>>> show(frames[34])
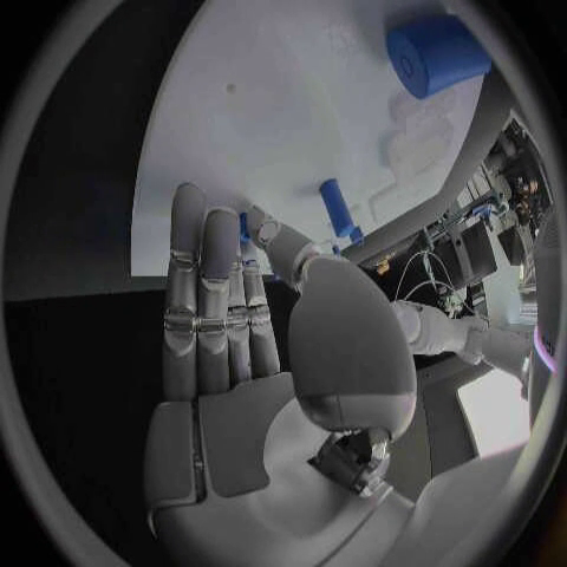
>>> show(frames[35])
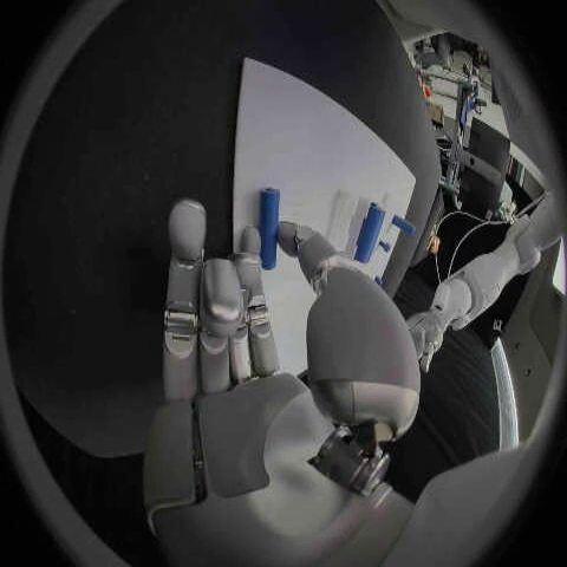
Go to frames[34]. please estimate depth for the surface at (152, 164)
Somewhere near 6.0 centimetres.
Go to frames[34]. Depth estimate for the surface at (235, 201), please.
The depth is 11.2 centimetres.
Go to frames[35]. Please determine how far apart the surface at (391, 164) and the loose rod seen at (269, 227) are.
roughly 21.6 centimetres
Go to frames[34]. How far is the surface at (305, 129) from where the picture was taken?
Close to 7.7 centimetres.
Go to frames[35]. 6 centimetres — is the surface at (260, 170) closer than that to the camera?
No.
